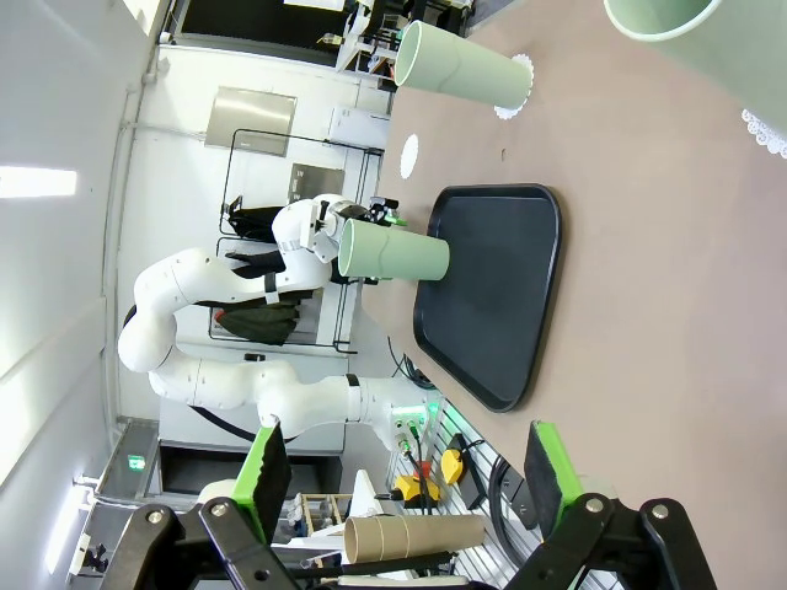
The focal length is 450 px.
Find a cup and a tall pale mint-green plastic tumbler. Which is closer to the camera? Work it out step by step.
Cup: at (440, 62), depth ~ 45.2 cm
Tall pale mint-green plastic tumbler: at (373, 251), depth ~ 62.7 cm
Depths: 45.2 < 62.7
Answer: cup
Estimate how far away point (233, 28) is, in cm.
361.7
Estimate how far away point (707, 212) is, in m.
0.269
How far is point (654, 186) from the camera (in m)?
0.320
